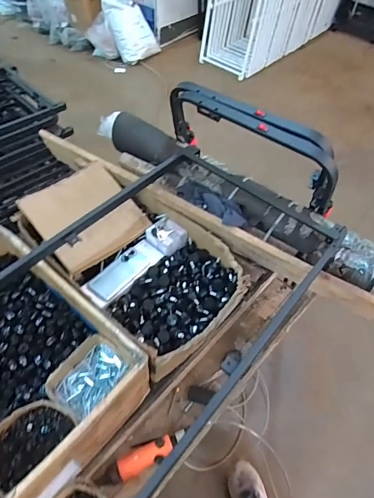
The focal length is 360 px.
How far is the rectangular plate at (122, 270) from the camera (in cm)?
93.3
